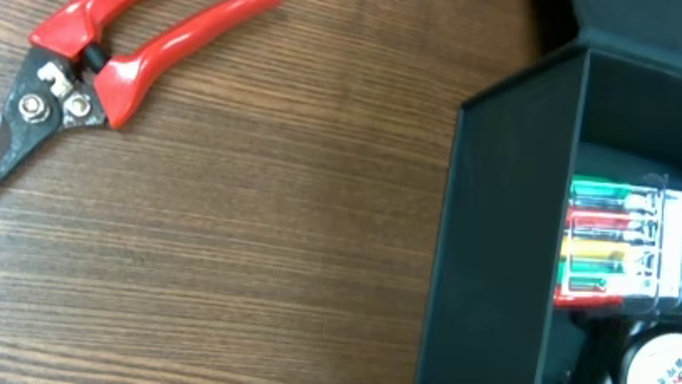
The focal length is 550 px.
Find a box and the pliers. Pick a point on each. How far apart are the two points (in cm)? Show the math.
Box: at (667, 96), depth ≈ 22.3 cm
Pliers: at (57, 103), depth ≈ 22.5 cm
Offset in the image plane ≈ 25.3 cm
Depth offset = 22.5 - 22.3 = 0.2 cm
Distance = √(offset in the image plane² + depth offset²) = √(25.3² + 0.2²) = 25.3 cm
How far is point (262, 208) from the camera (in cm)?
25.5
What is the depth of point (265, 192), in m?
0.255
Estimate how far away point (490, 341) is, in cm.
22.3
